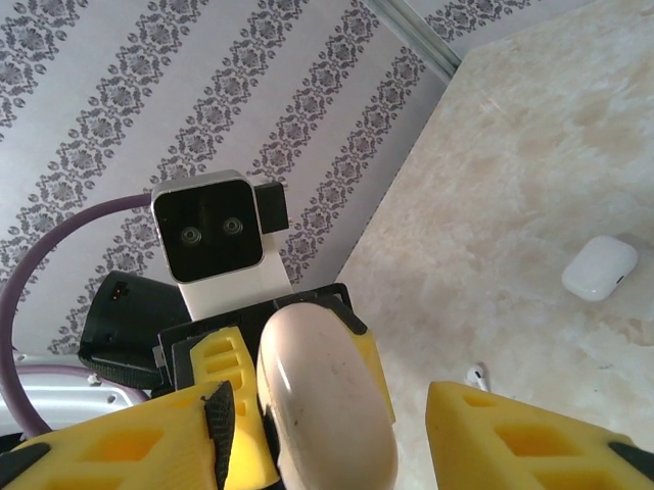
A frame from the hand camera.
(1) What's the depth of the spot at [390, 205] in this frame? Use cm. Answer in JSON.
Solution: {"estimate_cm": 74.5}
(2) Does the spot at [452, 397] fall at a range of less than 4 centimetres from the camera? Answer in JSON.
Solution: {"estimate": false}
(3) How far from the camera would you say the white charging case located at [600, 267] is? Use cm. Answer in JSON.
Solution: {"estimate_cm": 34.9}
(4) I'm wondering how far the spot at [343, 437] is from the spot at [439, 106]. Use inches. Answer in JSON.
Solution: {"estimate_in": 31.4}
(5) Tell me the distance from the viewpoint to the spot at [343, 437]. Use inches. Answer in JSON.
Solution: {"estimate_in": 3.1}
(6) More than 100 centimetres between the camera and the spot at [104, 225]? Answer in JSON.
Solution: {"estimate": false}
